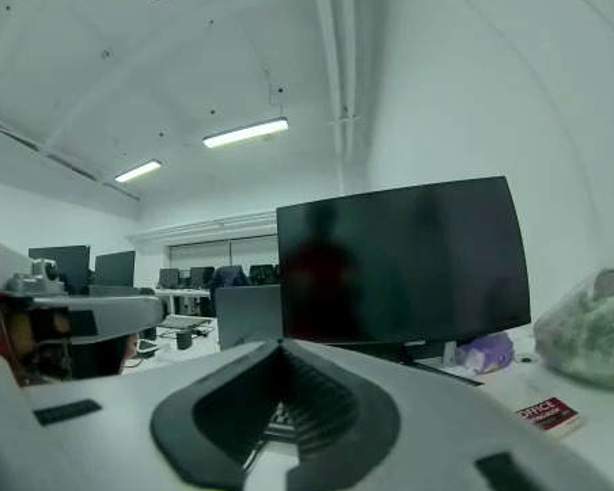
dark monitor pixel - (406, 265)
